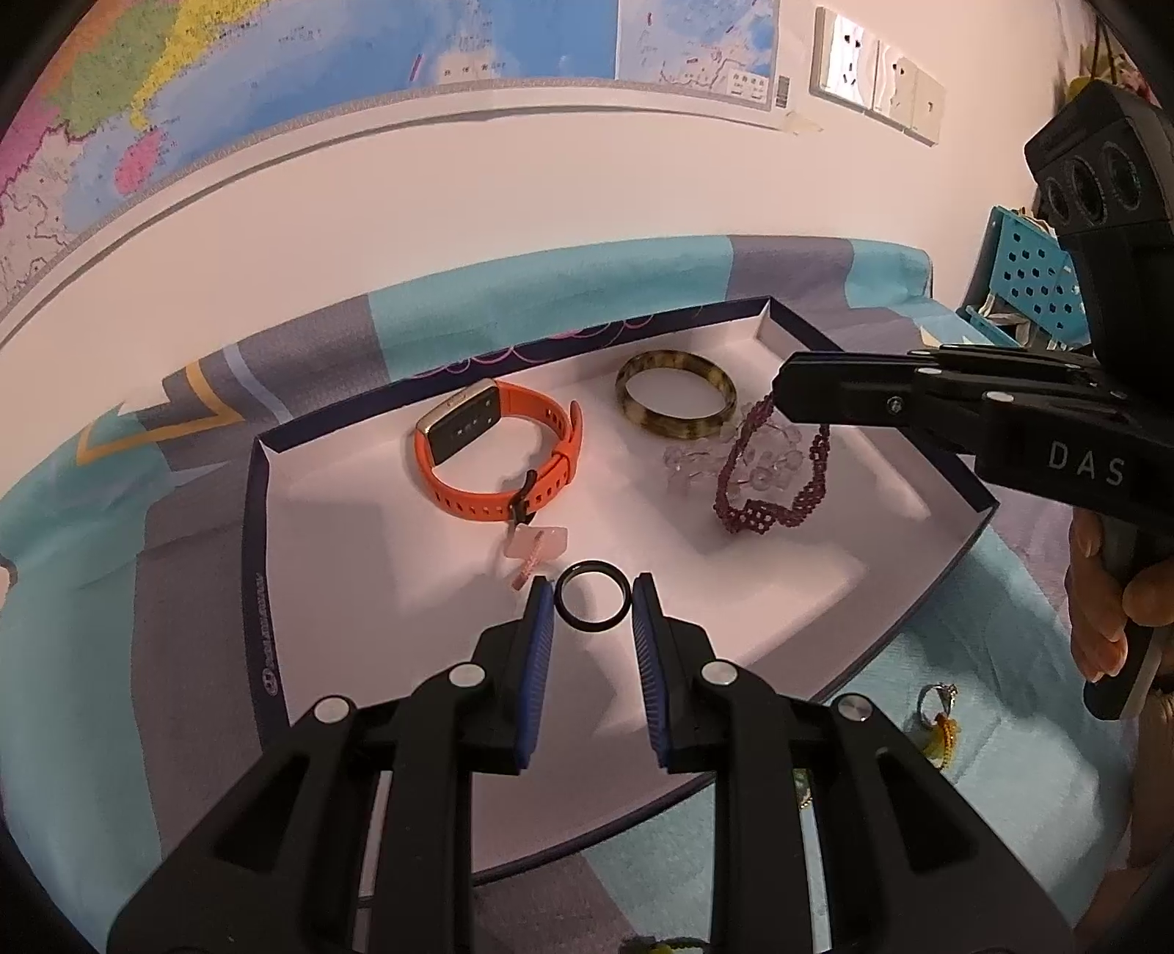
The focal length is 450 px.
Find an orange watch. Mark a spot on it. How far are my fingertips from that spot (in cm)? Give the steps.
Where the fingertips would meet: pixel (588, 591), depth ≈ 13.1 cm
Orange watch: pixel (475, 409), depth ≈ 19.0 cm
Forward = object depth - fingertip depth = 19.0 - 13.1 = 5.9 cm
Right of the fingertips ≈ -4.9 cm
Down from the fingertips ≈ -6.3 cm
Straight-line distance = √(forward² + right² + down²) = √(5.9² + (-4.9)² + (-6.3)²) = 9.9 cm
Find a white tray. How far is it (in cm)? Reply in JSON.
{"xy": [385, 591], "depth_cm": 15.1}
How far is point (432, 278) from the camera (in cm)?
23.3
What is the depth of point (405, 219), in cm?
20.7
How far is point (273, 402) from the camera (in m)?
0.217
